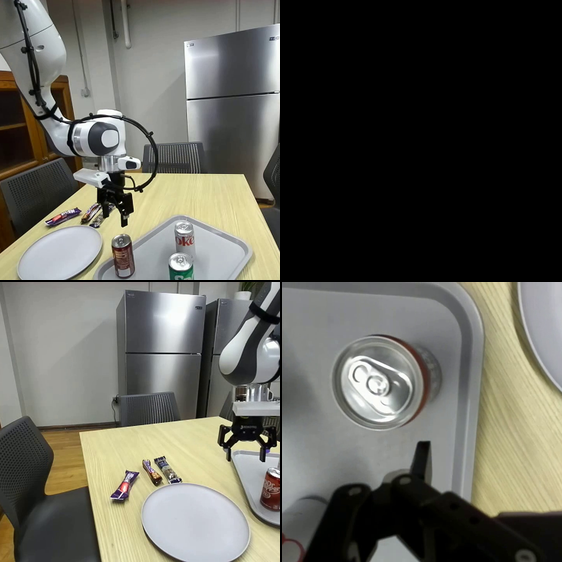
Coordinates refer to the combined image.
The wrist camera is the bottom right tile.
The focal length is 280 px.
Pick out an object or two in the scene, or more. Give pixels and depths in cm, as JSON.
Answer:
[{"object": "dark red Dr Pepper can", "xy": [377, 383], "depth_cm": 16.3}]

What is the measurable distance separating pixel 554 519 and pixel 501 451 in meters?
0.19

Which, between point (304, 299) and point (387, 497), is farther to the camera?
point (304, 299)

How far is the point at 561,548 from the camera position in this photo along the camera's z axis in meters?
0.08

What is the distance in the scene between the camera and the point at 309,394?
28.6 centimetres

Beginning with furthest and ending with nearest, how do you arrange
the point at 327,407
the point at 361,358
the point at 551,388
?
the point at 327,407, the point at 551,388, the point at 361,358

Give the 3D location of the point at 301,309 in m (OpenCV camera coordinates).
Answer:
(-0.109, -0.103, 0.271)

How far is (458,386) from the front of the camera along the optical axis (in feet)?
0.86

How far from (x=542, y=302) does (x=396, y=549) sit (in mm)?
281

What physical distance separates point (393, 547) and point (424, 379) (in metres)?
0.21

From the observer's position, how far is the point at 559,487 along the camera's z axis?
26.8cm

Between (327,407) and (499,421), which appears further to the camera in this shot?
(327,407)

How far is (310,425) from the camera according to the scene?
293 millimetres

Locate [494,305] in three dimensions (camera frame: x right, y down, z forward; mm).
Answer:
(64, -104, 245)

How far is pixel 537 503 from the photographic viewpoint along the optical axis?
275 mm

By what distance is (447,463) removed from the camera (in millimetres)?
278

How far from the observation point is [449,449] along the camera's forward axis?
0.28 m

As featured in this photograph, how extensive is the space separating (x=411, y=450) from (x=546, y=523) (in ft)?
0.66
